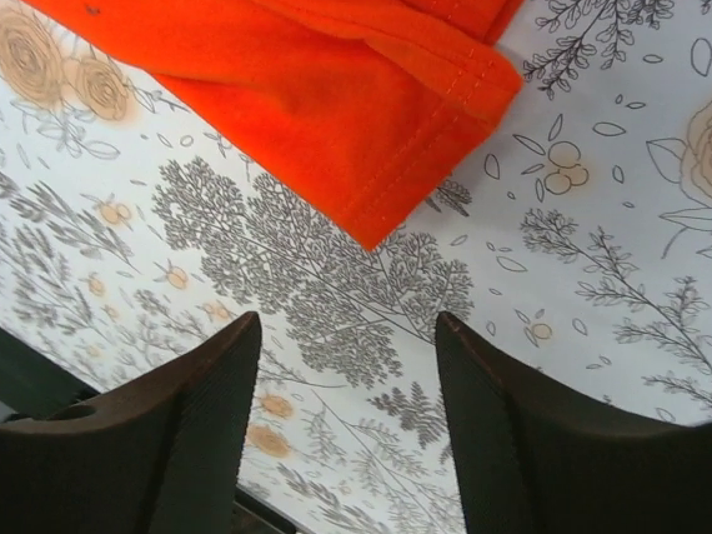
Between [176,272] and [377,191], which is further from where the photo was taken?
[176,272]

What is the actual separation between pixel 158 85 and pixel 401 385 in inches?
6.79

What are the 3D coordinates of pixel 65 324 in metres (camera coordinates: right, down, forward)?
(-0.197, 0.039, 0.328)

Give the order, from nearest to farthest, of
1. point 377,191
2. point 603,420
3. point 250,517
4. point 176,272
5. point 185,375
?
1. point 603,420
2. point 185,375
3. point 377,191
4. point 176,272
5. point 250,517

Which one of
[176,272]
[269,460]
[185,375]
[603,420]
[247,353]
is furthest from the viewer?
[269,460]

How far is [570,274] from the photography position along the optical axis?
17.6cm

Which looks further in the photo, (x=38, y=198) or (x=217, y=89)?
(x=38, y=198)

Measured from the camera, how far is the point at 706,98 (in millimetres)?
134

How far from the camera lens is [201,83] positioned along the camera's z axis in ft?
0.589

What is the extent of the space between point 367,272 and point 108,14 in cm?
13.9

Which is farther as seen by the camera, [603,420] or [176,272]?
[176,272]

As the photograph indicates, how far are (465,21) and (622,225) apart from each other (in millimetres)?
82

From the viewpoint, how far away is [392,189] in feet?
0.563

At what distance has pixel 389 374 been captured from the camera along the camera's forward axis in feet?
0.782

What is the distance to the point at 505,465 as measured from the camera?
0.272ft

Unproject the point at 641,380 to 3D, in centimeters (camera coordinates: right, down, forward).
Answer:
(11.0, 4.4, 18.9)

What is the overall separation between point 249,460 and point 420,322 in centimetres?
19.0

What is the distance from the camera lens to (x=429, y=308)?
0.682 ft

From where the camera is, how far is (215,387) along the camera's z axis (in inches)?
3.96

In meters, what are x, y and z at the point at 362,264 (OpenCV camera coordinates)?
(0.003, -0.001, 0.209)

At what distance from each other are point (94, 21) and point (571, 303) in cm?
20.4

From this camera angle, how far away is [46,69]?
21.5cm
